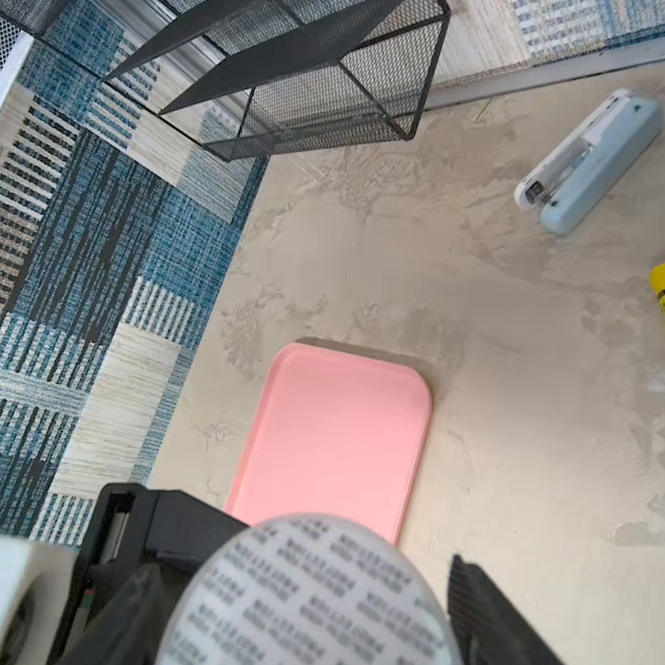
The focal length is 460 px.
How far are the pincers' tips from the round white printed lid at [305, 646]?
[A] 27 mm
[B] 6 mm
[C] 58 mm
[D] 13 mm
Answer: [A]
